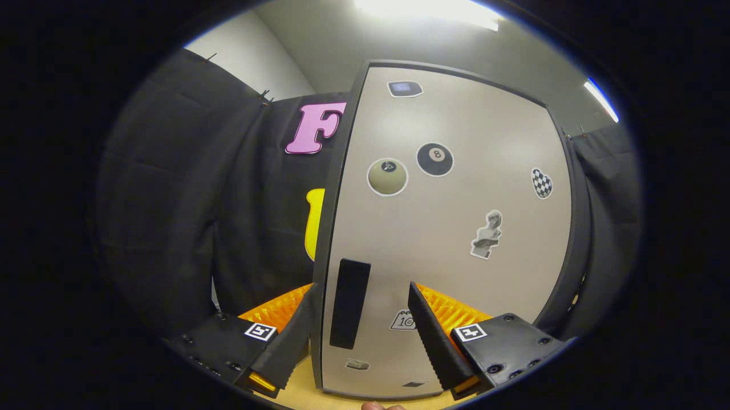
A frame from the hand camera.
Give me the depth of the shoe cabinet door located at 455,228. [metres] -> The distance from the camera to the shoe cabinet door located at 455,228 is 0.191 m.
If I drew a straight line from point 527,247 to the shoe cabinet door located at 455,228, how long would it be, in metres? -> Going straight from point 527,247 to the shoe cabinet door located at 455,228 covers 0.115 m.
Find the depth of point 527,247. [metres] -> Relative to the camera, point 527,247 sits at a depth of 0.174 m.
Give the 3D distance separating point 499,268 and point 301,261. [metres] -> As the crow flies, point 499,268 to point 301,261 is 0.651 m.
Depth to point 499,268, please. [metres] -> Seen from the camera, point 499,268 lies at a depth of 0.179 m.
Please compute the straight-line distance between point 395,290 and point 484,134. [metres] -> The segment joining point 395,290 and point 484,134 has a length of 0.253 m.
